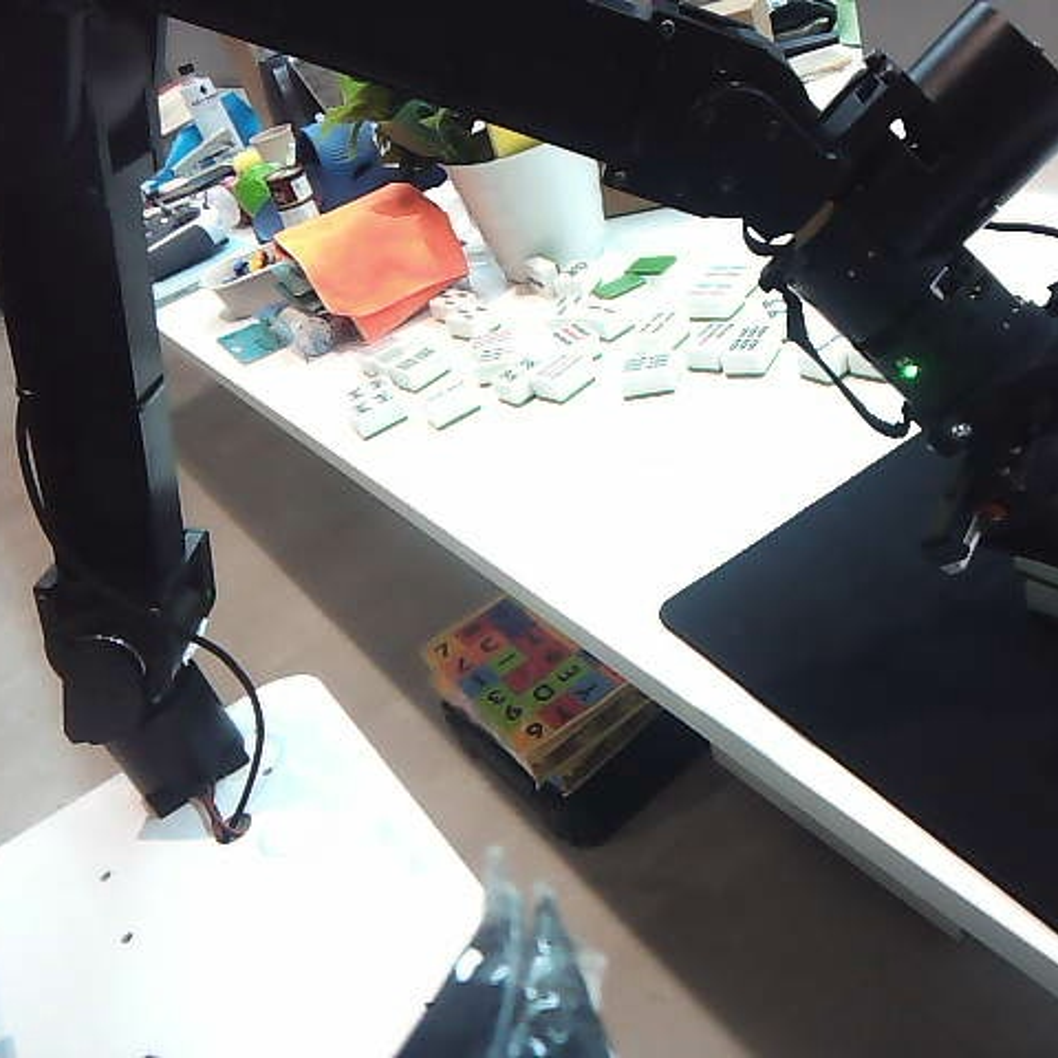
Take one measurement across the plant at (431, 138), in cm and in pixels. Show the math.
Physical size ≈ 14.7 cm
Edge pixels: (336, 107), (488, 158)
Apparent size = sqrt((488 - 336)^2 + (158 - 107)^2) = 160 px
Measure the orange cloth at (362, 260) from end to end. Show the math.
Physical size ≈ 15.6 cm
Edge pixels: (319, 294), (435, 205)
Apparent size = sqrt((435 - 319)^2 + (294 - 205)^2) = 146 px
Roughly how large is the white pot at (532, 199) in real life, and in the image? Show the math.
Physical size ≈ 12.8 cm
Edge pixels: (477, 225), (600, 197)
Apparent size = sqrt((600 - 477)^2 + (225 - 197)^2) = 126 px
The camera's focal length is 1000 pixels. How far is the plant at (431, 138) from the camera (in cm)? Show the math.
Depth = focal length * physical size / apparent size = 1000 * 14.7 / 160 = 91.9 cm
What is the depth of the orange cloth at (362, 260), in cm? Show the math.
Depth = focal length * physical size / apparent size = 1000 * 15.6 / 146 = 106.8 cm
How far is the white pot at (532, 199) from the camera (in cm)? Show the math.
Depth = focal length * physical size / apparent size = 1000 * 12.8 / 126 = 101.6 cm
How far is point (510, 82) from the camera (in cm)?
36.3
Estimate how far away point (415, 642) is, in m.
1.824
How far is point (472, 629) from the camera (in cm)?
151.9
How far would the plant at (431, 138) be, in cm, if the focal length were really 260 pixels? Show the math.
Depth = focal length * physical size / apparent size = 260 * 14.7 / 160 = 23.9 cm
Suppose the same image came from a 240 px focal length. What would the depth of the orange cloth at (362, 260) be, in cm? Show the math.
Depth = focal length * physical size / apparent size = 240 * 15.6 / 146 = 25.6 cm
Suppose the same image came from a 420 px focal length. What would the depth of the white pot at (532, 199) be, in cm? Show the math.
Depth = focal length * physical size / apparent size = 420 * 12.8 / 126 = 42.7 cm
